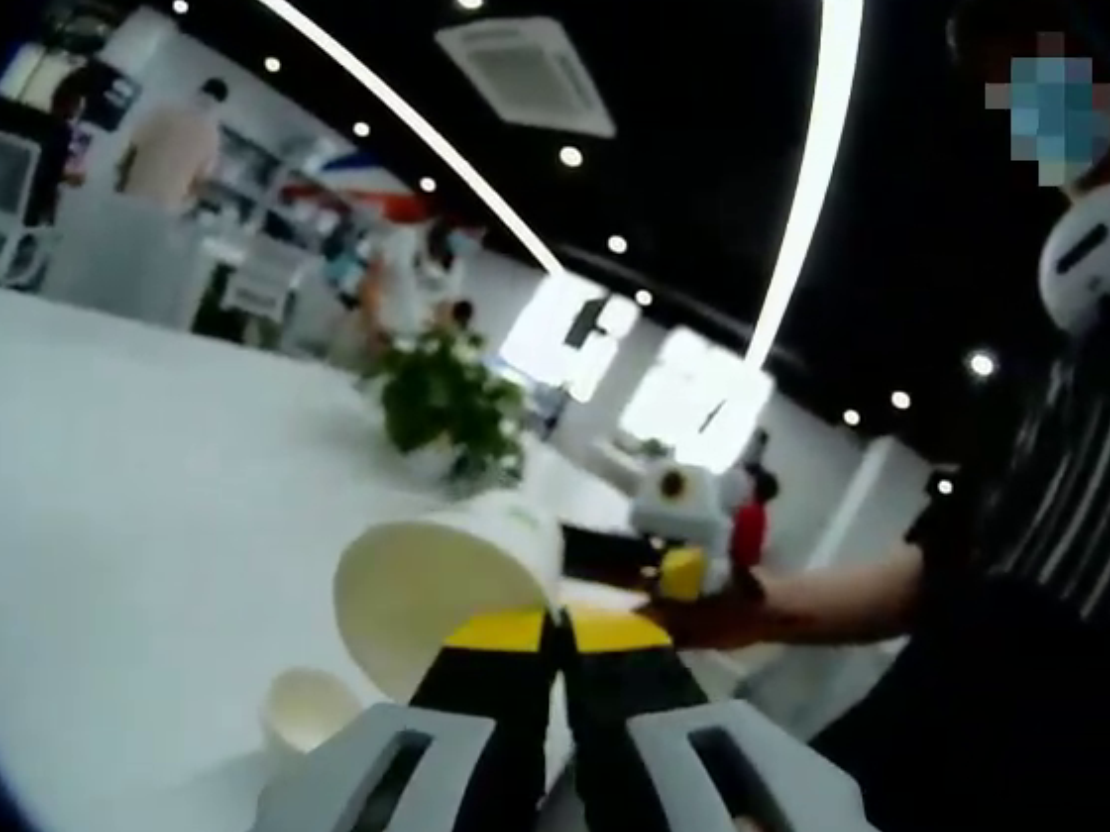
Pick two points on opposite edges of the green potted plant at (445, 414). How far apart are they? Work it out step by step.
Actual size ~ 30.5 cm
Opposite edges: (387, 435), (520, 389)
Apparent size = sqrt((520 - 387)**2 + (435 - 389)**2) = 141 px
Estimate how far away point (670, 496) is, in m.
0.317
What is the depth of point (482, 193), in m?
4.142
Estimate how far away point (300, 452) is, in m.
0.692
